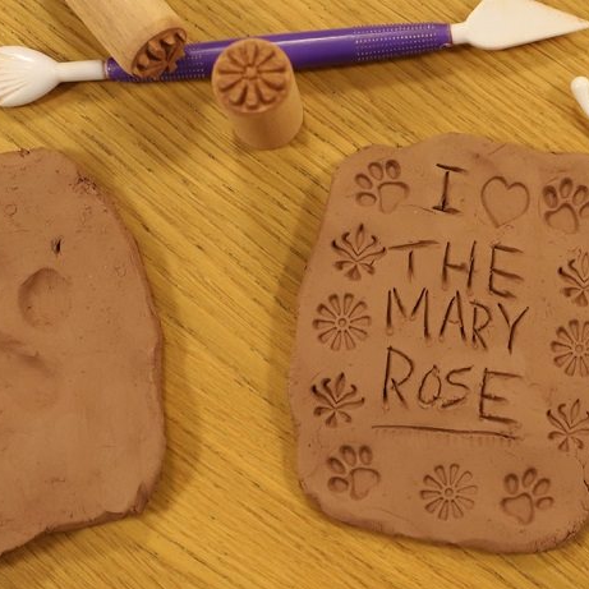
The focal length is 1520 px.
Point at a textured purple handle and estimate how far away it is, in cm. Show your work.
Position in the image: (316, 49)
Opposite edges: (106, 72), (449, 33)
Apparent size = √((449 - 106)² + (72 - 33)²) = 345 px
Physical size ≈ 9.2 cm
Depth = focal length · physical size / apparent size = 1520 · 9.2 / 345 = 40.5 cm
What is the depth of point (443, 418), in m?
0.393
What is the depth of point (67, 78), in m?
0.415
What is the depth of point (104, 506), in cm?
39.5
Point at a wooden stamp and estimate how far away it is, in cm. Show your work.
Position in the image: (258, 93)
Opposite edges: (239, 41), (280, 146)
Apparent size = √((280 - 239)² + (146 - 41)²) = 113 px
Physical size ≈ 2.8 cm
Depth = focal length · physical size / apparent size = 1520 · 2.8 / 113 = 37.7 cm
